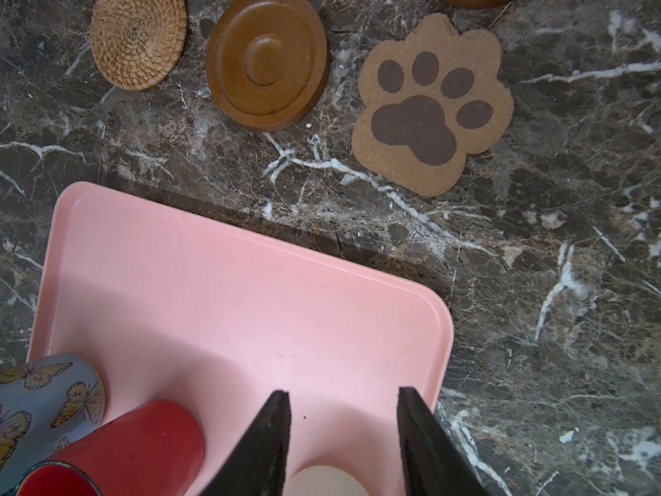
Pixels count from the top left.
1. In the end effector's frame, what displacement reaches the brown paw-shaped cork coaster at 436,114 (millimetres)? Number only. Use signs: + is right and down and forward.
(73, -76, 168)
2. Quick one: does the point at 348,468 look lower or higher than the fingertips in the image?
Lower
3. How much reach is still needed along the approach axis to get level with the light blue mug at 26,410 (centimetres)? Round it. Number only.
8
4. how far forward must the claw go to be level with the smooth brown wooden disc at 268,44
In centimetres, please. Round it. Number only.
22
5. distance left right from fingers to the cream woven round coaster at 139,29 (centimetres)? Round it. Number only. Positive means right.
-19
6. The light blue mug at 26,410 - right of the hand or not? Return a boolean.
False
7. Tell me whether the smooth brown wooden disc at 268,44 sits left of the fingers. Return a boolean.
True
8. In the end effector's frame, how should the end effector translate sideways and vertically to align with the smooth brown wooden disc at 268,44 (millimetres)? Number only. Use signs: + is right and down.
(-61, -125)
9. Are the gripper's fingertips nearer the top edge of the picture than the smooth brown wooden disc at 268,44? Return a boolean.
False
